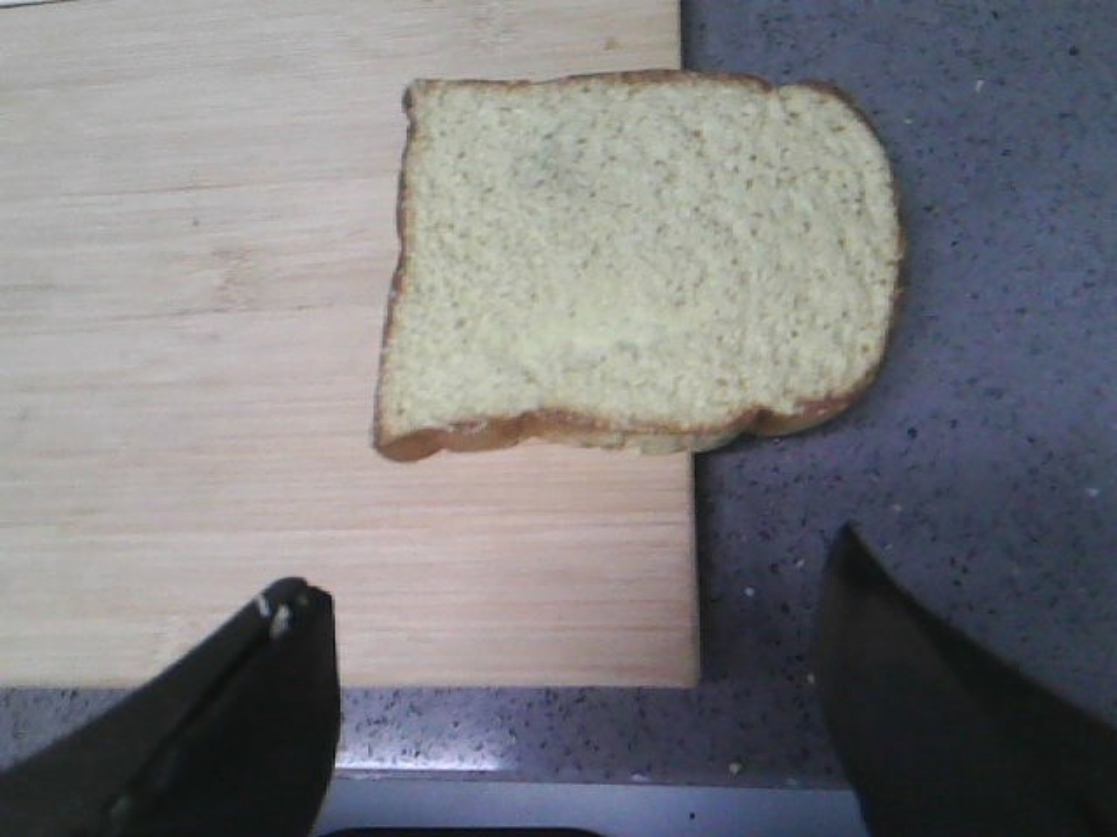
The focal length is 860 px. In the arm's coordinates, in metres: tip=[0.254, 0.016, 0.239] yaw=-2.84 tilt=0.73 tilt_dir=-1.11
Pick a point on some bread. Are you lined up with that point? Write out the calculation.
Bread: pixel (650, 260)
Going straight down, the gripper lands at: (637, 674)
Offset right in the picture ≈ 0.010 m
Offset up in the picture ≈ 0.107 m
Picture right, in the arm's axes = (cos(yaw), sin(yaw)) = (cos(-2.84), sin(-2.84)) = (-0.955, -0.297)
Picture up, in the arm's axes = (-sin(yaw), cos(yaw)) = (0.297, -0.955)
Move = offset right × picture right + offset up × picture up = 0.010 × (-0.955, -0.297) + 0.107 × (0.297, -0.955) = (0.022, -0.105) m
Target = tip + move = (0.254, 0.016) + (0.022, -0.105) = (0.276, -0.089) m
Distance to move = √(0.022² + (-0.105)²) = 0.107 m
Lined up (within 0.02 m)? 0.107 ≥ 0.02, so no
